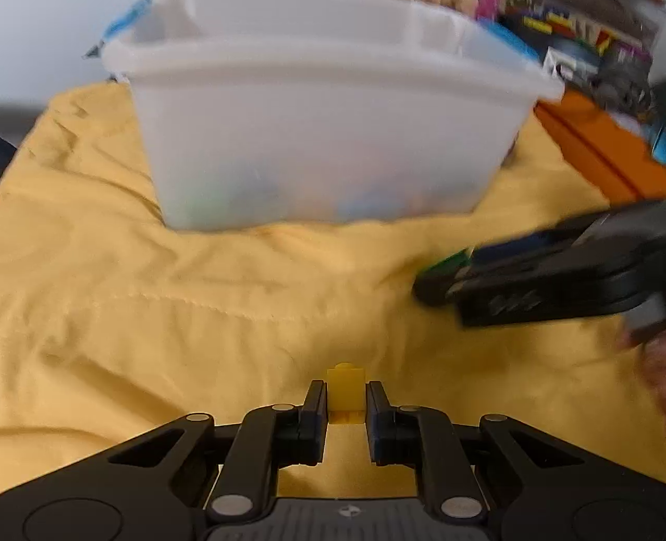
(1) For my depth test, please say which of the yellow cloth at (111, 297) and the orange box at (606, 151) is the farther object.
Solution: The orange box
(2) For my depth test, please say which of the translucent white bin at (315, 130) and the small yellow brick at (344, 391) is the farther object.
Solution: The translucent white bin
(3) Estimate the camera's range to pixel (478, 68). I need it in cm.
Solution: 17.3 cm
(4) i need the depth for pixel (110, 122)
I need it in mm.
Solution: 317 mm
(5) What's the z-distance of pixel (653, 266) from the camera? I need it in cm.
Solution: 10.4 cm
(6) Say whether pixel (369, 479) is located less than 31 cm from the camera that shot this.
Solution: Yep
